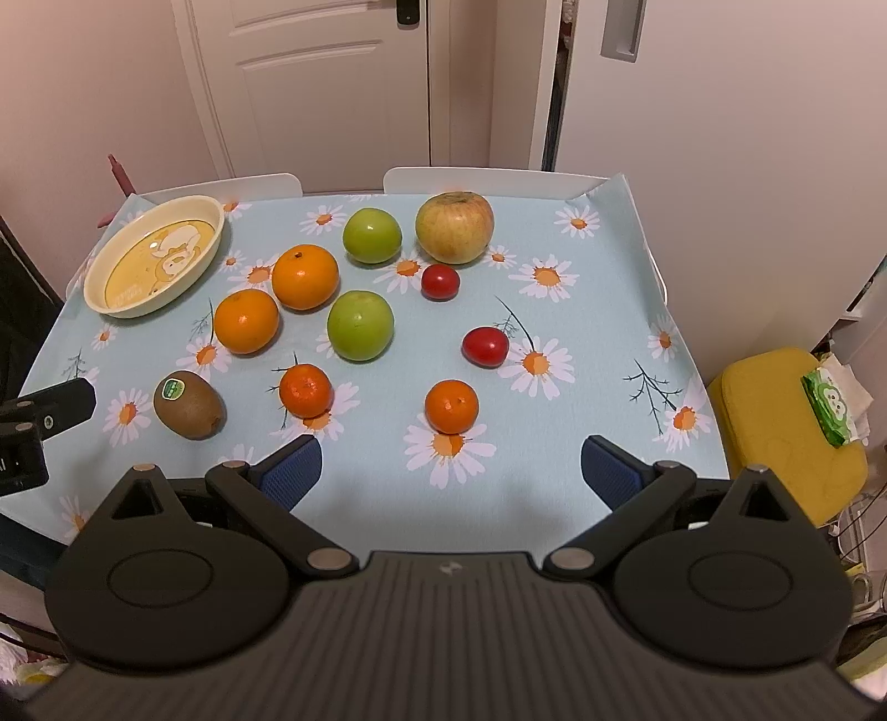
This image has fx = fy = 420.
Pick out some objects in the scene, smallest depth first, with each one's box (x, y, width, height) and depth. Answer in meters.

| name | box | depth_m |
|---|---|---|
| brown kiwi | [153, 370, 73, 70] | 0.263 |
| large orange | [425, 380, 54, 55] | 0.275 |
| large orange | [278, 364, 56, 55] | 0.279 |
| green apple | [327, 290, 67, 71] | 0.301 |
| large orange | [213, 288, 66, 66] | 0.307 |
| red cherry tomato | [462, 327, 47, 41] | 0.313 |
| large orange | [272, 244, 67, 67] | 0.334 |
| yellow red apple | [415, 191, 79, 73] | 0.353 |
| red cherry tomato | [421, 263, 39, 38] | 0.355 |
| green apple | [343, 207, 59, 57] | 0.367 |
| cream oval plate | [84, 196, 141, 122] | 0.408 |

